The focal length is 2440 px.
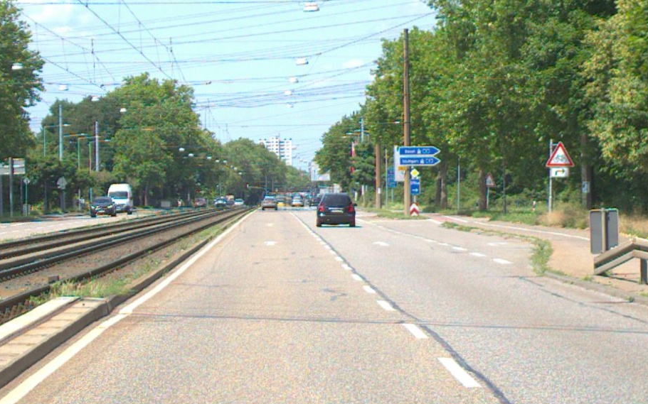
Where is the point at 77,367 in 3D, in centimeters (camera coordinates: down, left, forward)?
(130, 194, 1920)

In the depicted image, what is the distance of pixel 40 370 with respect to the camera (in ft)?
62.8

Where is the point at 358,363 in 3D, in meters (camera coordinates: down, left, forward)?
(1.32, -0.28, 19.95)

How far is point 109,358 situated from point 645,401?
5199mm

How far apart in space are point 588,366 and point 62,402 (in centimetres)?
533

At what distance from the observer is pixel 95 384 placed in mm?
17677

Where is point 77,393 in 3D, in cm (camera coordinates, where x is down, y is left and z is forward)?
(133, 171, 1693)

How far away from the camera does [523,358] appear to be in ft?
68.2

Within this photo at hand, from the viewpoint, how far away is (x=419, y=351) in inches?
844

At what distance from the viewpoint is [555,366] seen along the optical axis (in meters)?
19.9

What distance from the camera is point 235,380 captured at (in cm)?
1832

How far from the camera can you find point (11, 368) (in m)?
17.5

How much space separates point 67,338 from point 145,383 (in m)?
3.91

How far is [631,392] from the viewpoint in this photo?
57.2 ft

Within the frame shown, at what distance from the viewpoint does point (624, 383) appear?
1811 cm
